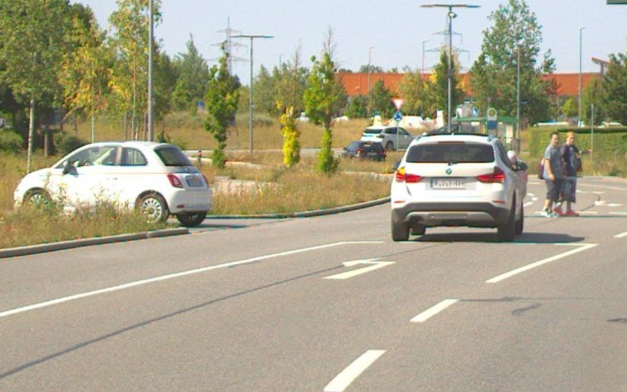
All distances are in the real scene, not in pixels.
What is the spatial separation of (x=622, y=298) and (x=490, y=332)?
473 cm

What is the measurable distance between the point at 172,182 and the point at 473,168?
402 inches

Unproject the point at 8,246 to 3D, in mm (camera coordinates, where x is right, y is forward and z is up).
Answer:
(-3992, 34504, -655)

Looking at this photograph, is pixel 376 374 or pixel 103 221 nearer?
pixel 376 374

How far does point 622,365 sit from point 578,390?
1.78m

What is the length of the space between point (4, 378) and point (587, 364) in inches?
159

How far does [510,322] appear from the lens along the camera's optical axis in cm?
2122

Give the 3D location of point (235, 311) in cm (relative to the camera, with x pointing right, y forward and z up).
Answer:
(-65, 2202, -96)

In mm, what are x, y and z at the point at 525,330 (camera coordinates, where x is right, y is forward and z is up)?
(1636, 20229, -1033)

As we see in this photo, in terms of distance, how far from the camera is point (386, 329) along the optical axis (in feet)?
66.2

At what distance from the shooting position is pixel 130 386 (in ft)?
50.6

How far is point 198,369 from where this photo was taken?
1668cm

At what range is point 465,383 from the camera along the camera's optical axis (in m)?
15.9

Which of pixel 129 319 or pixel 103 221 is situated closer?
pixel 129 319

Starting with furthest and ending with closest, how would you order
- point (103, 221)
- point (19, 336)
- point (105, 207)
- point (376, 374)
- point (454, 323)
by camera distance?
point (105, 207) → point (103, 221) → point (454, 323) → point (19, 336) → point (376, 374)

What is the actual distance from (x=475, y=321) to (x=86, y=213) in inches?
719

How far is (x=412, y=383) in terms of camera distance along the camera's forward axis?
15868 millimetres

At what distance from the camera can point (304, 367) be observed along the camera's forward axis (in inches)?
666

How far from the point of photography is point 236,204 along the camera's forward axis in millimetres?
46622

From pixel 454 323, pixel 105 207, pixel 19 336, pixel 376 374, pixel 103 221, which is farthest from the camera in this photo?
pixel 105 207

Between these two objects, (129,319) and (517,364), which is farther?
(129,319)

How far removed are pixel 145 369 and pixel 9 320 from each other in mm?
5269

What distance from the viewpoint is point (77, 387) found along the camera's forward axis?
606 inches
